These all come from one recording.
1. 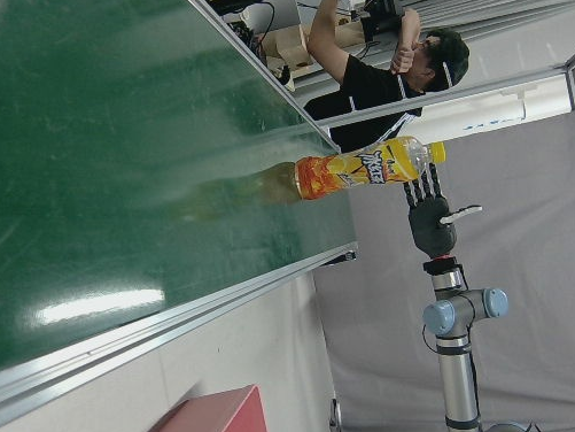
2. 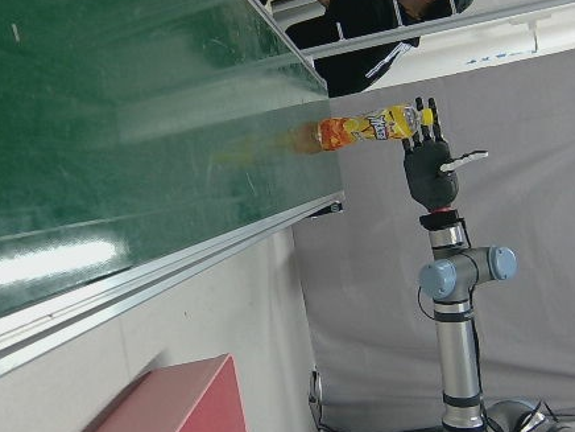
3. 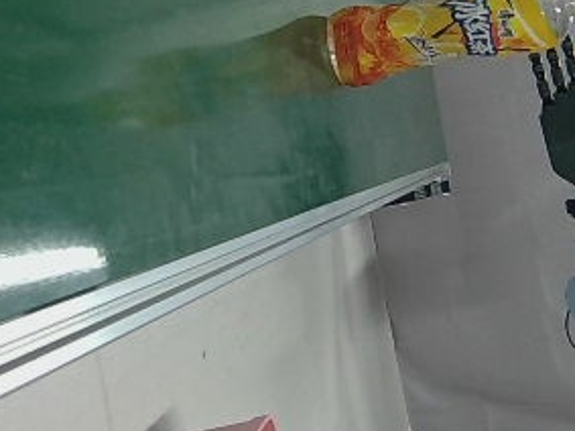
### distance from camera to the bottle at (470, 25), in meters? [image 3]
0.76

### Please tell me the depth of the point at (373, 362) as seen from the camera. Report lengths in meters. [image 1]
1.75

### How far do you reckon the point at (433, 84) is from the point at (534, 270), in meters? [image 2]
0.57

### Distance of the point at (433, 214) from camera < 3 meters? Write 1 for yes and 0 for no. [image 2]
1

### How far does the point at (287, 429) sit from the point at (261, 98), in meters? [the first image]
0.82

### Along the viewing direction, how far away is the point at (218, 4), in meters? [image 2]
0.53

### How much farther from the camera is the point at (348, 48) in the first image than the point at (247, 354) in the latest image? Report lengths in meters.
1.21

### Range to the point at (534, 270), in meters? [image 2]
1.69

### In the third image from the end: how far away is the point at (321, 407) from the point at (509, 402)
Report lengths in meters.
0.59

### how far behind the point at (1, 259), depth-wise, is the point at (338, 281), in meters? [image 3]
1.22

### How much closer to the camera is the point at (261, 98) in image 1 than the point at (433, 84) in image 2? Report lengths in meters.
1.04

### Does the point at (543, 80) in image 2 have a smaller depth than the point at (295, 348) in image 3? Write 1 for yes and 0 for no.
0

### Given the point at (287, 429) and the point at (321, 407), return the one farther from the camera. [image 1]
point at (321, 407)

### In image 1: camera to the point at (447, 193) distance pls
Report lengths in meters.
1.69

